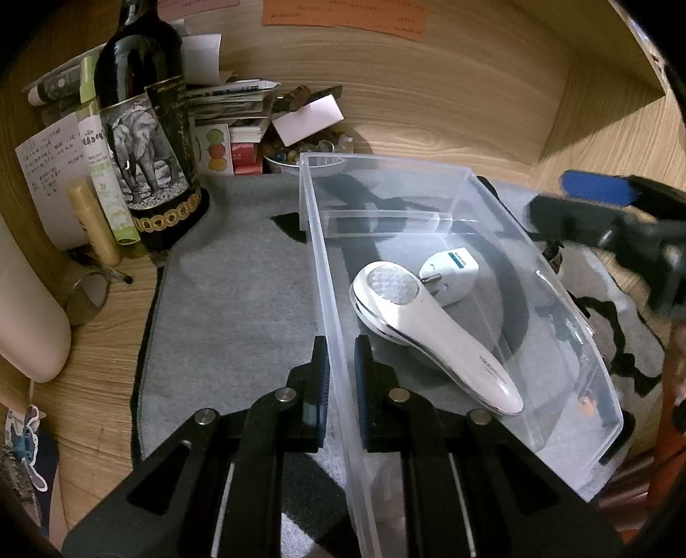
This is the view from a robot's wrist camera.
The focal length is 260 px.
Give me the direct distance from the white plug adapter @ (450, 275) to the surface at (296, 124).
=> 214 mm
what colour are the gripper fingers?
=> The gripper fingers are black.
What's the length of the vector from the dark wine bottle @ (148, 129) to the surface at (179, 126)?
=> 26 mm
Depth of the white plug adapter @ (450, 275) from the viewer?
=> 177 mm
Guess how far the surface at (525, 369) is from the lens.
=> 165 mm
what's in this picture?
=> A gripper is holding the edge of a clear plastic bin with a white handheld device and a white plug adapter in it, on a desk covered with grey cloth, with a dark bottle and assorted papers behind.
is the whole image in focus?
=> No, most of it is fairly sharp but the dark object at the right edge is blurry.
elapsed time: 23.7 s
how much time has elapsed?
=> 23.7 s
